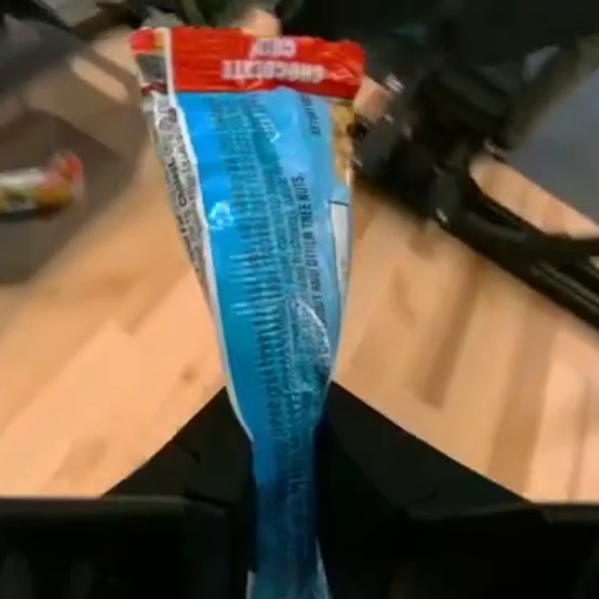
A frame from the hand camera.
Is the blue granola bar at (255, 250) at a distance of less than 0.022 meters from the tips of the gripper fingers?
no
